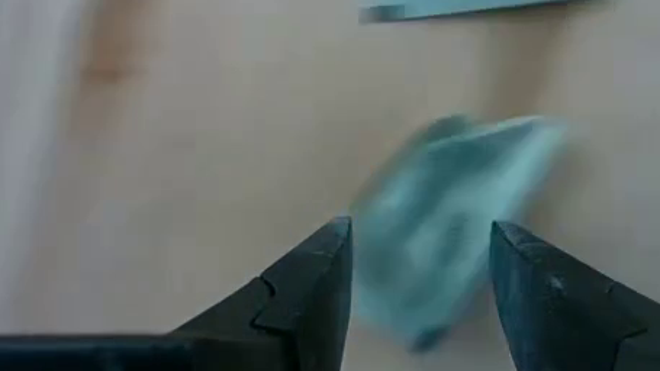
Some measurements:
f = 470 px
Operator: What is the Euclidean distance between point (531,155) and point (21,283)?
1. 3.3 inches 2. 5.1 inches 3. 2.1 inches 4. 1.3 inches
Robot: 2. 5.1 inches
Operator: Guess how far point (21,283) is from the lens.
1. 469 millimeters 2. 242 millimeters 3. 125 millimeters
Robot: 3. 125 millimeters
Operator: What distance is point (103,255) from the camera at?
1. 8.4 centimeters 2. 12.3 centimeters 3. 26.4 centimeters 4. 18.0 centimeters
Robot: 2. 12.3 centimeters
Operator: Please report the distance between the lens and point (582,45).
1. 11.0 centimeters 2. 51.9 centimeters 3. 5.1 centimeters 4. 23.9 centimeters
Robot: 1. 11.0 centimeters
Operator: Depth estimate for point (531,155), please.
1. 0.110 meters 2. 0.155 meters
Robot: 1. 0.110 meters
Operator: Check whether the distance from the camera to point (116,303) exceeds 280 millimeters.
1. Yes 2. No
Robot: 2. No
